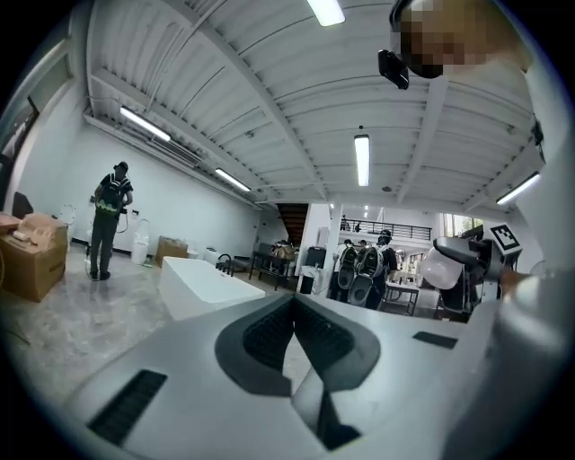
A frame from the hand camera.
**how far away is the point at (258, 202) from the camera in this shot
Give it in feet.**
around 15.0ft

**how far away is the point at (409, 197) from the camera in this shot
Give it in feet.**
around 8.6ft

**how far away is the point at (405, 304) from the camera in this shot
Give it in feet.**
around 6.7ft

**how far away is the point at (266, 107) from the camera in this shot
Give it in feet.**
around 4.2ft

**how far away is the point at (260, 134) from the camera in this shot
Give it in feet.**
around 6.5ft

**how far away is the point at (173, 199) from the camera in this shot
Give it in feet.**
around 9.5ft

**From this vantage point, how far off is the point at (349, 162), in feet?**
around 7.3ft

